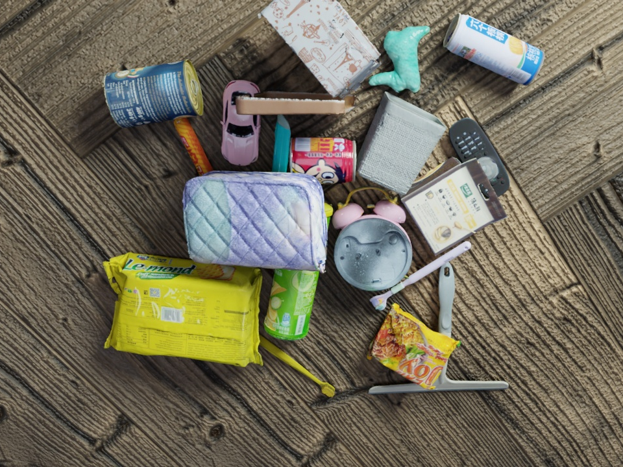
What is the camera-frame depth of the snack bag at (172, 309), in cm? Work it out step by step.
Edge pixels: (103, 264), (261, 282)
Actual size parallel to the image plane ≈ 24.4 cm
Size in the image = √((261 - 103)² + (282 - 264)²) = 159 px
Focal length ≈ 600 px
Depth = focal length · actual size / size in the image = 600 · 24.4 / 159 = 92.1 cm
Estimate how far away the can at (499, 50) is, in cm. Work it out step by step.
Edge pixels: (448, 28), (539, 70)
Actual size parallel to the image plane ≈ 14.1 cm
Size in the image = √((539 - 448)² + (70 - 28)²) = 100 px
Depth = focal length · actual size / size in the image = 600 · 14.1 / 100 = 84.6 cm
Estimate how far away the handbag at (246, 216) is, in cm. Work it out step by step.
Edge pixels: (183, 213), (327, 224)
Actual size parallel to the image plane ≈ 19.9 cm
Size in the image = √((327 - 183)² + (224 - 213)²) = 144 px
Depth = focal length · actual size / size in the image = 600 · 19.9 / 144 = 82.9 cm
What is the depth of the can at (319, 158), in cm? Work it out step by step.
Edge pixels: (289, 160), (356, 160)
Actual size parallel to the image plane ≈ 9.6 cm
Size in the image = 356 - 289 = 67 px
Depth = focal length · actual size / size in the image = 600 · 9.6 / 67 = 86.0 cm
